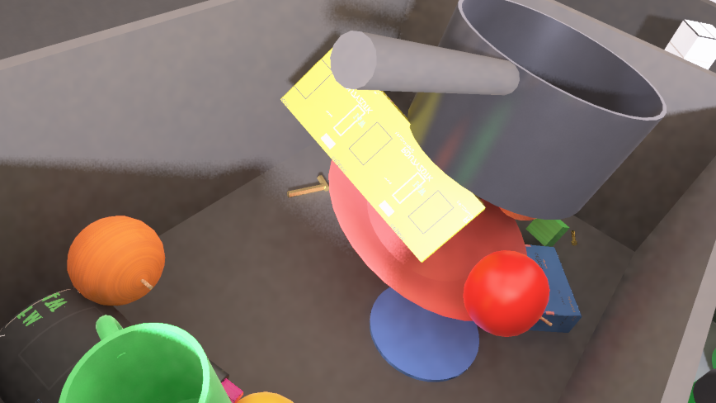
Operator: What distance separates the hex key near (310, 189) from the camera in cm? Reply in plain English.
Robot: About 59 cm from the camera.
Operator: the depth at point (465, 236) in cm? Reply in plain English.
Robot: Maybe 54 cm.
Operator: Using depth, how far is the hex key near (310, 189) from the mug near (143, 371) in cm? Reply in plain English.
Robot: That's roughly 32 cm.
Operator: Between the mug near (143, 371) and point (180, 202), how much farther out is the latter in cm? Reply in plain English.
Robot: About 22 cm.
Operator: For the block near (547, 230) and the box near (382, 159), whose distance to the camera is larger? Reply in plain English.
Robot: That would be the block.
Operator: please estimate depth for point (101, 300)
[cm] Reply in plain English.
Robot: Point (101, 300) sits about 36 cm away.
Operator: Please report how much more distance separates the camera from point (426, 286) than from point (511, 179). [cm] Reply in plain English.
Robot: Point (426, 286) sits 10 cm further back.
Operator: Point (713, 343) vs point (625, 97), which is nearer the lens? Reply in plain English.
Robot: Point (625, 97) is the nearer one.
